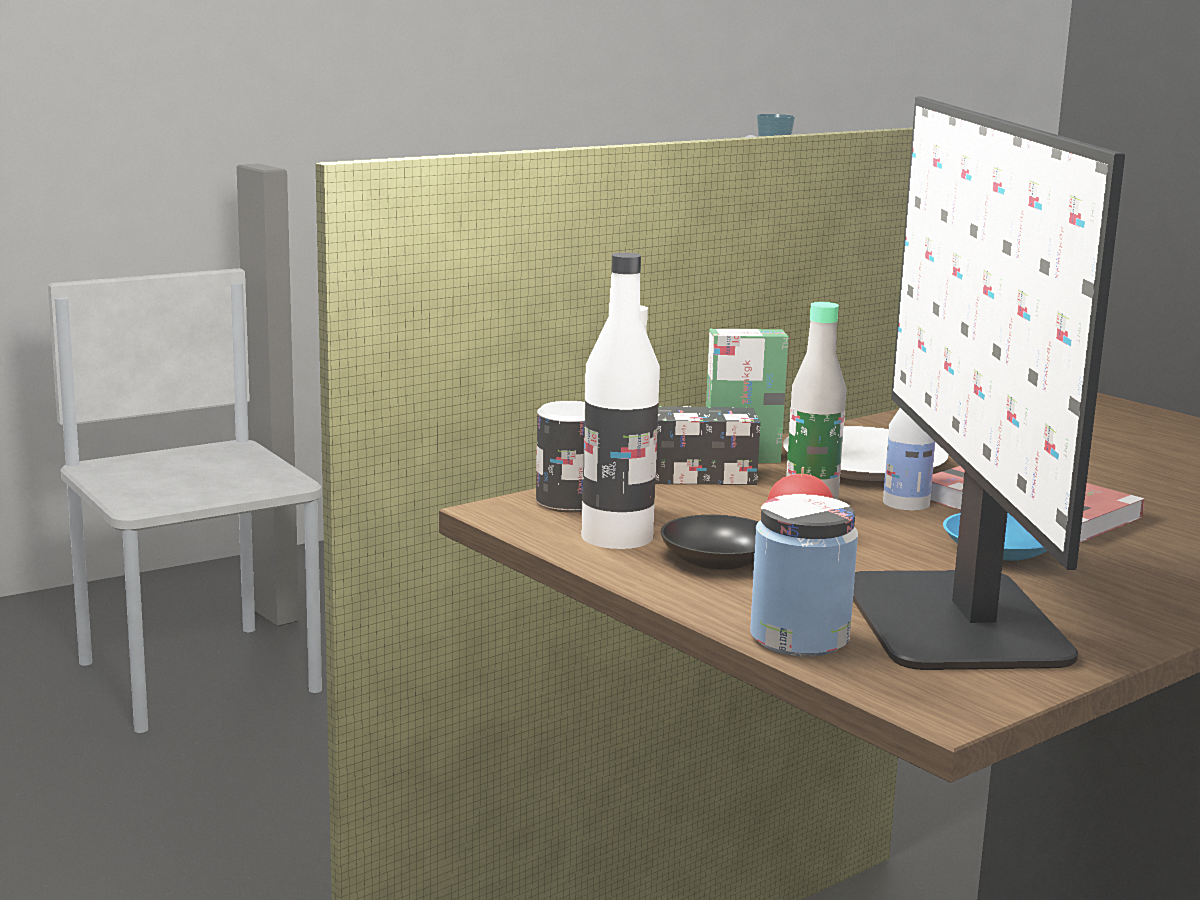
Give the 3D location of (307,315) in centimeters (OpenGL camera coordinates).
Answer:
(-75.7, 34.8, -422.8)

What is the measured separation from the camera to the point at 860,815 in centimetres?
282.4

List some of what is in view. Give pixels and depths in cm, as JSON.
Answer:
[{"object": "bottle", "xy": [908, 465], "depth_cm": 183.2}, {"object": "can", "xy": [560, 456], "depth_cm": 178.5}]

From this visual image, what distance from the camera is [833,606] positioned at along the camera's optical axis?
1.43 meters

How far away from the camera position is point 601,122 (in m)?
4.57

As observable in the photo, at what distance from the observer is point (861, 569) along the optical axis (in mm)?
1659

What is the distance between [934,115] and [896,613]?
1.577 ft

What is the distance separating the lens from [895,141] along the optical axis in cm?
246.8

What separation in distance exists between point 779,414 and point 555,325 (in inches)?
13.11

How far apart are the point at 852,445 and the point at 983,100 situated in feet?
11.82

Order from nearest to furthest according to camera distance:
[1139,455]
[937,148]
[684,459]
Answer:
[937,148], [684,459], [1139,455]

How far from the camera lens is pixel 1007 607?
1543mm

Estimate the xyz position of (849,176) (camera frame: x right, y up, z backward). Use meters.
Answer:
(0.370, 0.405, -2.422)

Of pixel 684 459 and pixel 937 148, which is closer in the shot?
pixel 937 148

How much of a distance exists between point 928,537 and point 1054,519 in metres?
0.49

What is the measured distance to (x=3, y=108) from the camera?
369.1cm

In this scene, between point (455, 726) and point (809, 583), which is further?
point (455, 726)

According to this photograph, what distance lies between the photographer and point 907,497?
184.3 centimetres
